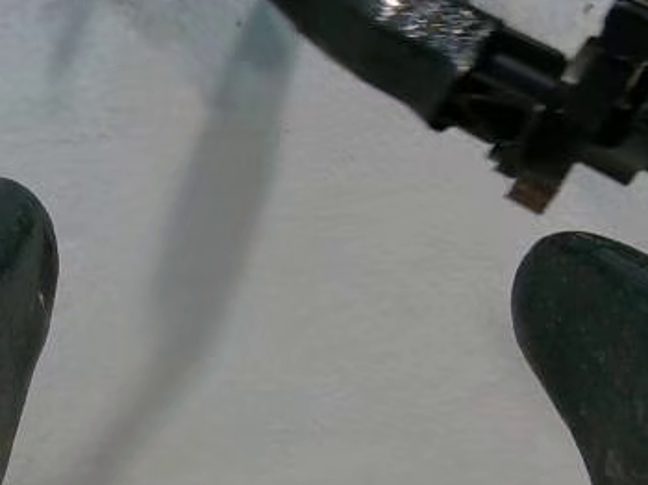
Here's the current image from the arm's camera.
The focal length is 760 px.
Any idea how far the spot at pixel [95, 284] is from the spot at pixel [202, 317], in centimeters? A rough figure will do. 5cm
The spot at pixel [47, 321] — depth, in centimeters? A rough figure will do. 10cm
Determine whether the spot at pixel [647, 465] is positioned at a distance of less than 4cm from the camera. Nope
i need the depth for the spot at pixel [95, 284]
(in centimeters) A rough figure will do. 29cm
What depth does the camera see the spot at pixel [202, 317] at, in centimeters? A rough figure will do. 32cm
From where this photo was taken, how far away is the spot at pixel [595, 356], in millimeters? 90mm
